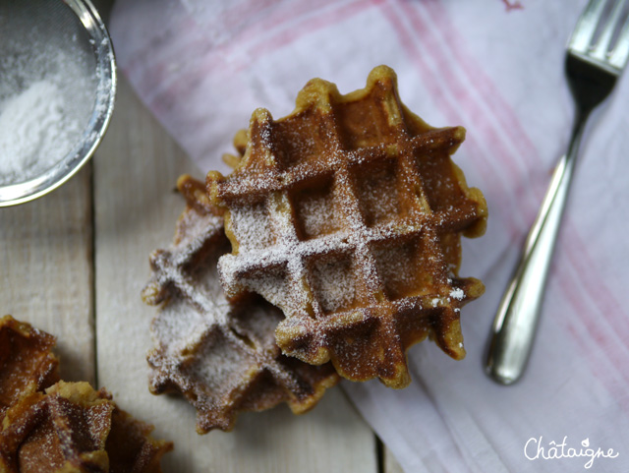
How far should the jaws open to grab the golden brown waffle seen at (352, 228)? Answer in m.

0.09

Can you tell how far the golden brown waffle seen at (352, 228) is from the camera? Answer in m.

0.31

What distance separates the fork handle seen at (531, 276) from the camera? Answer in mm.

355

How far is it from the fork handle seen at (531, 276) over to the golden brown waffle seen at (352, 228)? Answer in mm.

87

